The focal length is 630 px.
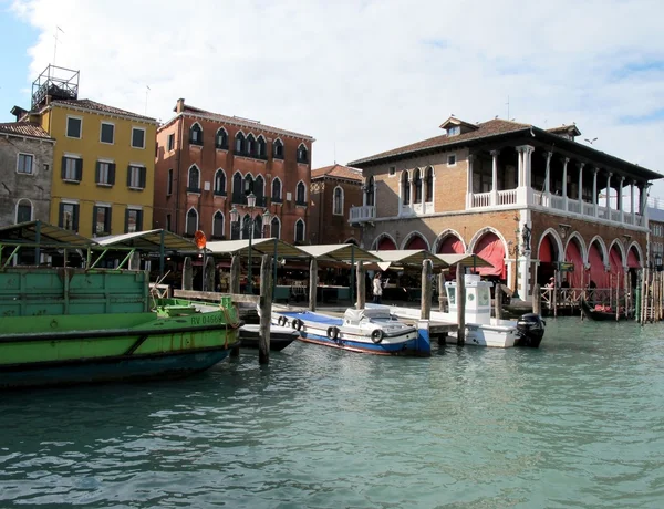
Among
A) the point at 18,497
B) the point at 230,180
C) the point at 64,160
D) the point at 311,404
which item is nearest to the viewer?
the point at 18,497

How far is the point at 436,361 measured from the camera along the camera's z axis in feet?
47.0

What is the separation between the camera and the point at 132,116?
96.9 ft

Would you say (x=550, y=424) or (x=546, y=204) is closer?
(x=550, y=424)

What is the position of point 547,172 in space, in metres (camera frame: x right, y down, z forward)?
(9.73, -3.73, 28.67)

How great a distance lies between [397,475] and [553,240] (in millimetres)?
24462

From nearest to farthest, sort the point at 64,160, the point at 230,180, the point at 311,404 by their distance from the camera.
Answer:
the point at 311,404, the point at 64,160, the point at 230,180

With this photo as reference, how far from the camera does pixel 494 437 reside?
26.2 ft

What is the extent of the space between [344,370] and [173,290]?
7244mm

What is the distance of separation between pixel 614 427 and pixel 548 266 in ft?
72.4

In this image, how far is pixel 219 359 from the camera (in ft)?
38.0

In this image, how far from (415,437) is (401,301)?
20.7m

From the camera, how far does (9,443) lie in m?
7.20

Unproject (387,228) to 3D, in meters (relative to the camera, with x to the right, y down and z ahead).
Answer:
(2.97, -1.38, 33.72)

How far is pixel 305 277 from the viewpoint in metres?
31.3

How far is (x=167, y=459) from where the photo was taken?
22.2 feet

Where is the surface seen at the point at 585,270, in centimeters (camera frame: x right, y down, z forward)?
(1214, 77, 3031)

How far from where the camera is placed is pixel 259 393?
33.6 ft

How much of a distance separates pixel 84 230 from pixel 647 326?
23.7 metres

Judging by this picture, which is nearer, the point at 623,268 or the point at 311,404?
the point at 311,404

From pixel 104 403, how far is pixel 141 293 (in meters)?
2.50

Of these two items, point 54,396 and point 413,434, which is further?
point 54,396

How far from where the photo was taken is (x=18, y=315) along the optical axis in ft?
32.6
